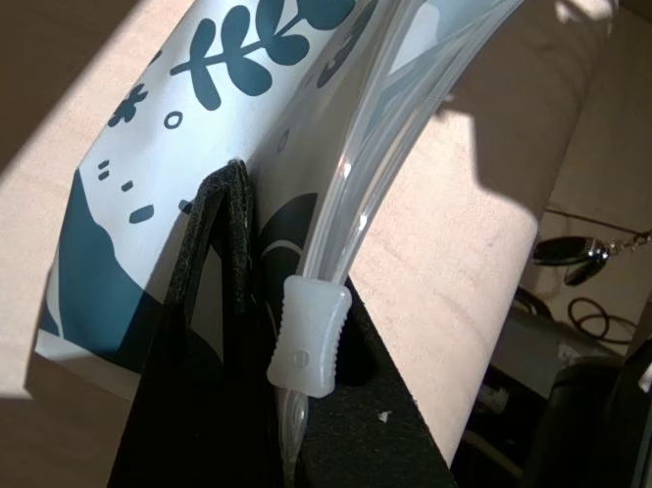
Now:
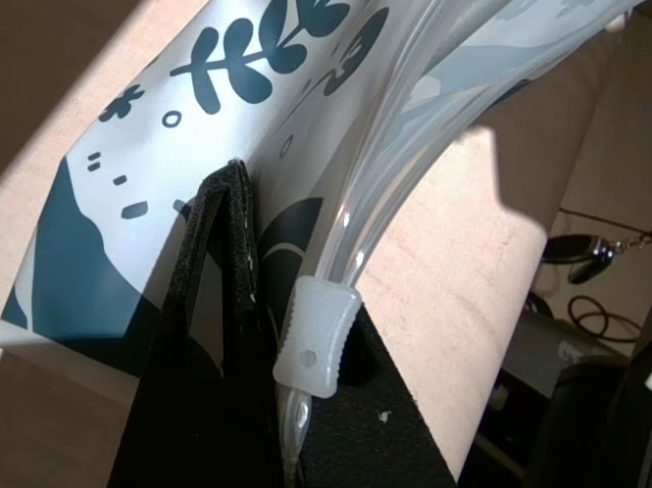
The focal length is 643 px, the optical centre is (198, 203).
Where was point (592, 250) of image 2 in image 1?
[587, 251]
